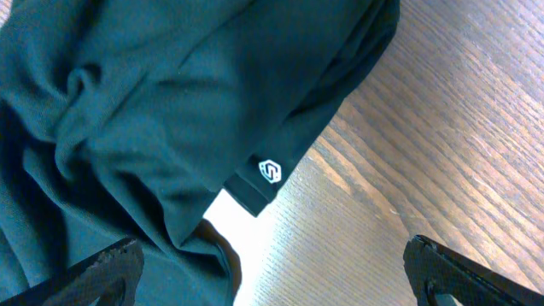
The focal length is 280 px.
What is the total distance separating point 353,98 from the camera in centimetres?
20.8

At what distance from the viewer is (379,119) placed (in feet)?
0.687

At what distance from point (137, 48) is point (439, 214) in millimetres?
250

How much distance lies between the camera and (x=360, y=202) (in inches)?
8.57

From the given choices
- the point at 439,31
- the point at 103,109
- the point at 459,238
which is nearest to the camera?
the point at 103,109

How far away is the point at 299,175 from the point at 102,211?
0.476ft

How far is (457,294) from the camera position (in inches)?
2.69

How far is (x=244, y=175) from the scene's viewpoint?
196 mm

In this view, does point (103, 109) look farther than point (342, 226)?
No

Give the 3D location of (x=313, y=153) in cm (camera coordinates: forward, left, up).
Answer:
(21.2, -3.2, 0.0)

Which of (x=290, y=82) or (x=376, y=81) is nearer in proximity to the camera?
(x=290, y=82)

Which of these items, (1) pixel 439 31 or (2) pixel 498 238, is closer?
(1) pixel 439 31

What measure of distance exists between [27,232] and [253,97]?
170 millimetres

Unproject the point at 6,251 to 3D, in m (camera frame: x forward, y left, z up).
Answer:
(0.187, 0.179, -0.067)

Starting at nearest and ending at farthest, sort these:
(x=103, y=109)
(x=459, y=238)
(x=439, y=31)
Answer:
(x=103, y=109) < (x=439, y=31) < (x=459, y=238)

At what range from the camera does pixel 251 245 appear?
0.221 m

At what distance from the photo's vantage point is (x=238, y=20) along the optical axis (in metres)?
0.176

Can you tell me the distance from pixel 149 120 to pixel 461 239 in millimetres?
256

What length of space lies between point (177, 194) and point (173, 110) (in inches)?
2.48

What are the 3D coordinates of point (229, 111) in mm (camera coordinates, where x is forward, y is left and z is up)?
(181, 28, 27)

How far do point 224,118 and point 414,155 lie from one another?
14.7 cm

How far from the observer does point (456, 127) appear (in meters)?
0.211

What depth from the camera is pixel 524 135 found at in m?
0.212
